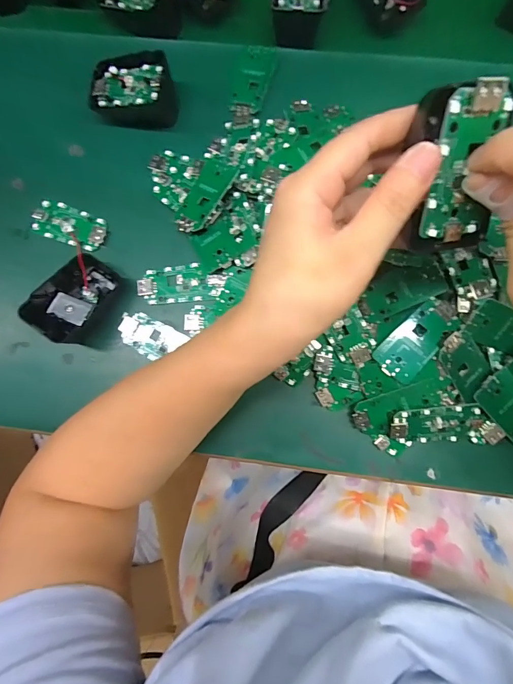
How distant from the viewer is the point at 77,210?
320mm

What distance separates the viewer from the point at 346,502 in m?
0.336

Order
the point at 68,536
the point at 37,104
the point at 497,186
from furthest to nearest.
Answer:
the point at 37,104
the point at 68,536
the point at 497,186

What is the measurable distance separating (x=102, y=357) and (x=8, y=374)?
0.262 ft

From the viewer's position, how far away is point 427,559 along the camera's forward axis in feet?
0.972

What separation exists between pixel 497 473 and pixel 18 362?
1.282 feet

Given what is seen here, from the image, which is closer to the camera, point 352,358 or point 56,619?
point 56,619

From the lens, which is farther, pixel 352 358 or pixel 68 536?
pixel 352 358

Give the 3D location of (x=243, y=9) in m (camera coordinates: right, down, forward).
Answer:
(-0.012, -0.291, 0.330)

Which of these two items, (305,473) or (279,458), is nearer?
(279,458)

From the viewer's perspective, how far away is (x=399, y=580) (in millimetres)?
202

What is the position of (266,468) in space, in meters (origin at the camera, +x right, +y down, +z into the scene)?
(0.013, 0.152, 0.455)

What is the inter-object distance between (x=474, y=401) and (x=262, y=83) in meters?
0.305

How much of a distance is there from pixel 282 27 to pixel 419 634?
0.418 metres

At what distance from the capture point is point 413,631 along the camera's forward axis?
0.178 m

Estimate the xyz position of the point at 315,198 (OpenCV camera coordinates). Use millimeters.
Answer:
(25, -62, 163)

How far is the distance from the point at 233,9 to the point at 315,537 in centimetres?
46.2

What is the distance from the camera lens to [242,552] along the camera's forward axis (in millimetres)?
350

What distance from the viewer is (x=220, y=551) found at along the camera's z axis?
0.380 m

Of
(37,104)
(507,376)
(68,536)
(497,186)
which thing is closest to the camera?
(497,186)

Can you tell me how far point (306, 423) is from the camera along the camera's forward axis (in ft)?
0.971

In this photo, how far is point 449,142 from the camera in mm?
161

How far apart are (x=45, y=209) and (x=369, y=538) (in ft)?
1.260
